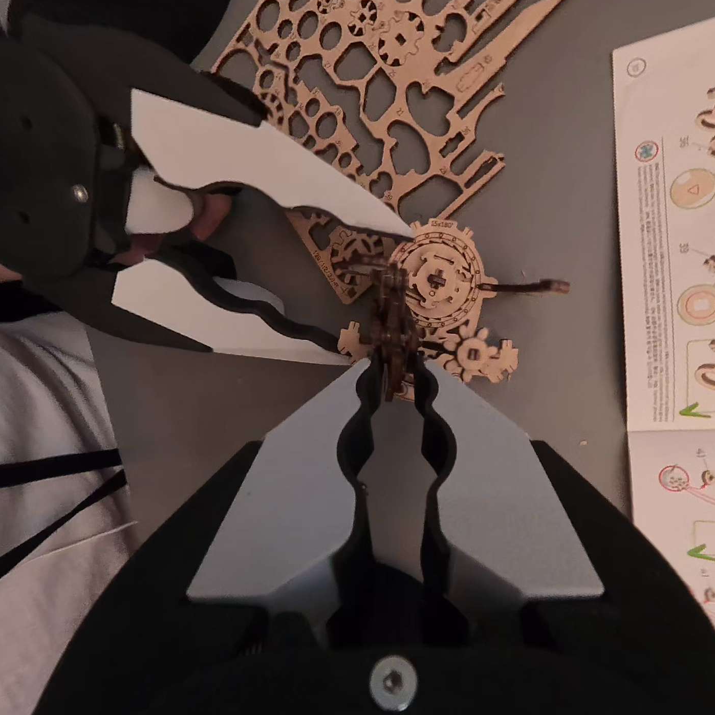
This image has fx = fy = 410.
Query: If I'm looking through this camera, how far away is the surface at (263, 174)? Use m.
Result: Roughly 0.155 meters from the viewpoint.
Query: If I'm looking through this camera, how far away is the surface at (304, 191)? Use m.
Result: Roughly 0.156 meters from the viewpoint.
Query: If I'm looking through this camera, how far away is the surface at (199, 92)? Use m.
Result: Roughly 0.149 meters from the viewpoint.
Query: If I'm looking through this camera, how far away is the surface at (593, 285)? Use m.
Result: Roughly 0.165 meters from the viewpoint.
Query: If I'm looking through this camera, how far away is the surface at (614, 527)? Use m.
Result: Roughly 0.067 meters from the viewpoint.
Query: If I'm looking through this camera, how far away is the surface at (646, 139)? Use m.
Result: Roughly 0.158 meters from the viewpoint.
